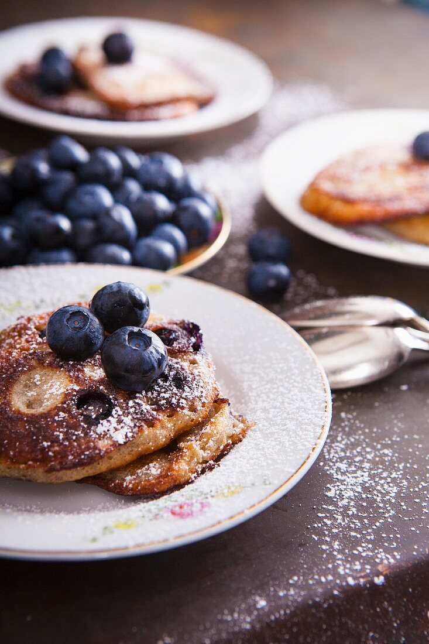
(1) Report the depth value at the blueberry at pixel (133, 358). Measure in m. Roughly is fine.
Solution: Roughly 0.25 metres from the viewpoint.
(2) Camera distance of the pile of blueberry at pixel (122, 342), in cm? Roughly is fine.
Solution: Depth: 25 centimetres.
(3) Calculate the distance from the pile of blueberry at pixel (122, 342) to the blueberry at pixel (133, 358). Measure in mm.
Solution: Approximately 6 millimetres.
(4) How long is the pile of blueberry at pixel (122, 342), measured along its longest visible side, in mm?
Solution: It's 30 millimetres long.
